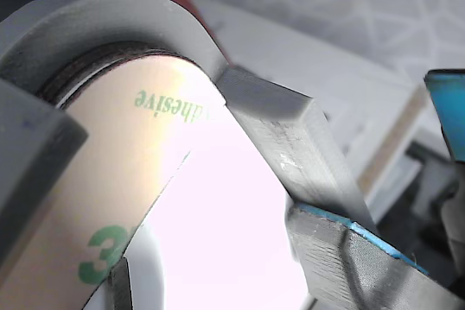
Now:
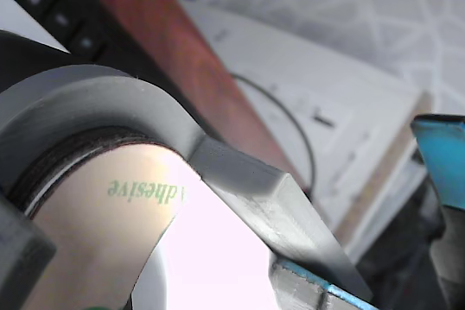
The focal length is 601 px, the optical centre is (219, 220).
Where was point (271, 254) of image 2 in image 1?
[288, 198]
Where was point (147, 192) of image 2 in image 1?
[173, 109]
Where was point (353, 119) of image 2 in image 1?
[348, 113]
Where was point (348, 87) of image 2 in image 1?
[343, 81]
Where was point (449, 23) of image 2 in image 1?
[446, 20]
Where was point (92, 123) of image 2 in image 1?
[120, 35]
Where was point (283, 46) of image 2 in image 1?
[279, 39]
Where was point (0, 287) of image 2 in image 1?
[25, 172]
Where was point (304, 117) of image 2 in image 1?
hidden
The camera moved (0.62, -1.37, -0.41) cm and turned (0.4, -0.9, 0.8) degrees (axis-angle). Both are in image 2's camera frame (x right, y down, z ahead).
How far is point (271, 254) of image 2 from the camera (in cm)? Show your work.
Match in image 1: (288, 198)
Lens distortion: small
With the camera's turn undone = (288, 198) rotated by (-0.4, 0.9, -0.8) degrees = (297, 201)
Shift in y = 201 − 254 = -53 px
Pixels from centre = 201 − 220 = -19 px
Depth = (focal length × move down − pixels from centre × move ahead) ÷ shift = (601 × (-1.37) − (-19) × (-0.41)) ÷ (-53) = (-823.37 − 7.79) ÷ (-53) = -831.16 ÷ (-53) = 15.7 cm
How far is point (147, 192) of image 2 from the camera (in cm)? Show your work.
Match in image 1: (173, 109)
Lens distortion: small
With the camera's turn undone = (173, 109) rotated by (-0.4, 0.9, -0.8) degrees = (181, 114)
Shift in y = 114 − 192 = -78 px
Pixels from centre = 114 − 220 = -106 px
Depth = (focal length × move down − pixels from centre × move ahead) ÷ shift = (601 × (-1.37) − (-106) × (-0.41)) ÷ (-78) = (-823.37 − 43.46) ÷ (-78) = -866.83 ÷ (-78) = 11.1 cm
